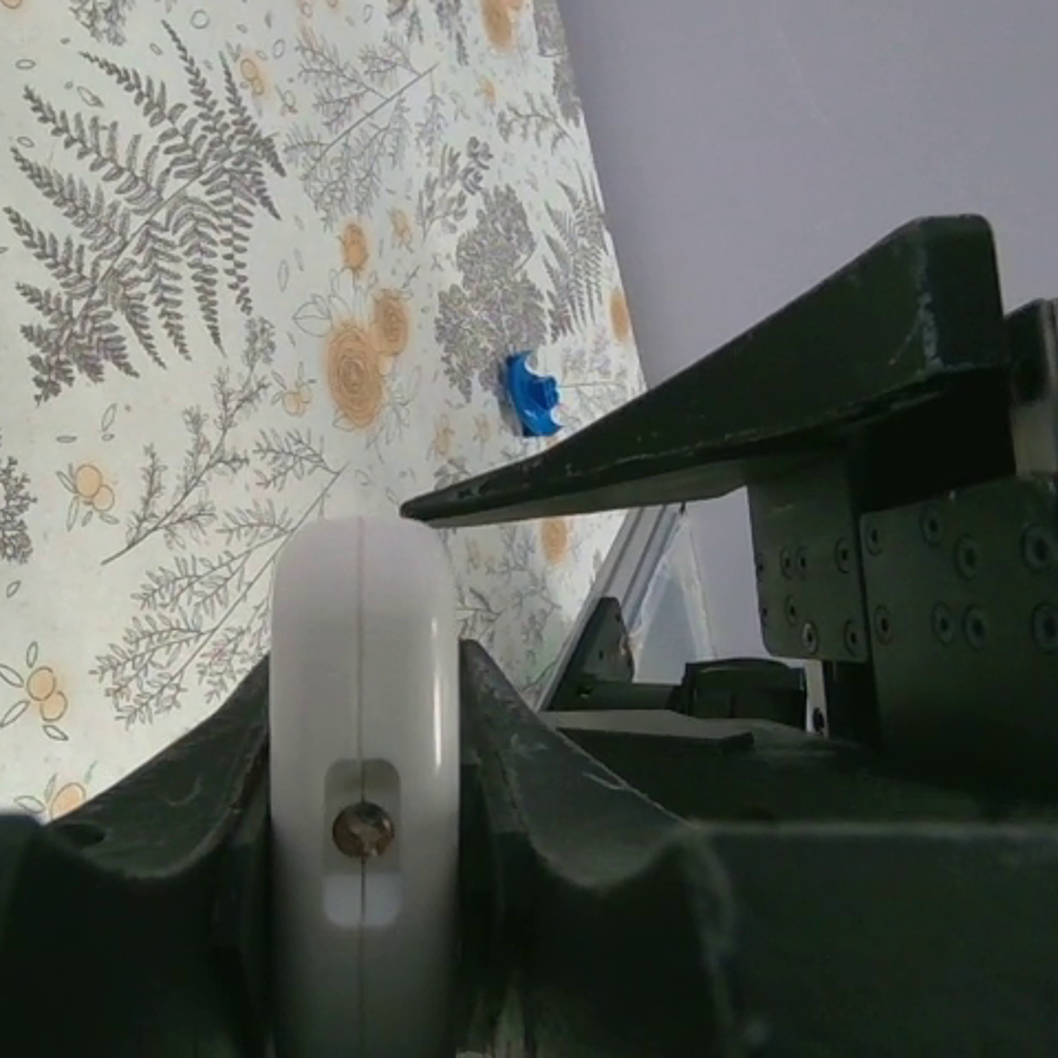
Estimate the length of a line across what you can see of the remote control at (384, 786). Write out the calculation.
Physical size ~ 1.6 cm
Endpoints: (270, 786), (459, 786)
Size in pixels = 459 - 270 = 189 px
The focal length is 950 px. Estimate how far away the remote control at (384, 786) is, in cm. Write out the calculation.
Depth = focal length * physical size / size in pixels = 950 * 1.6 / 189 = 8.0 cm
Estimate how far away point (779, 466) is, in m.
0.18
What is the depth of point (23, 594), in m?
0.26
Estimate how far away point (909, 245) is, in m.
0.12
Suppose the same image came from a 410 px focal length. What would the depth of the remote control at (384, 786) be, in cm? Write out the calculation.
Depth = focal length * physical size / size in pixels = 410 * 1.6 / 189 = 3.5 cm
